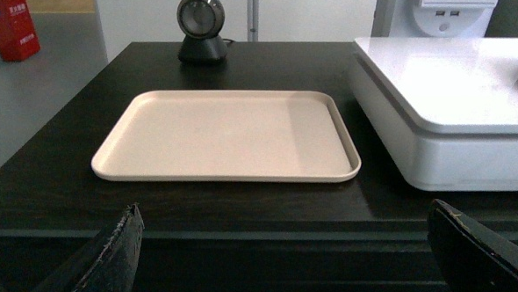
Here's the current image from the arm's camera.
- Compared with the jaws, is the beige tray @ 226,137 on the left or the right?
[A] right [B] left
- B
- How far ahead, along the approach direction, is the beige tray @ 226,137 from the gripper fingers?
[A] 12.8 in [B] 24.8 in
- A
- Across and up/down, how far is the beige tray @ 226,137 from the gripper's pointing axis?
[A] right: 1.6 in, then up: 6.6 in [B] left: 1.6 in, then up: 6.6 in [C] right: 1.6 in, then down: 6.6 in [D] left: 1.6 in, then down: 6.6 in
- D
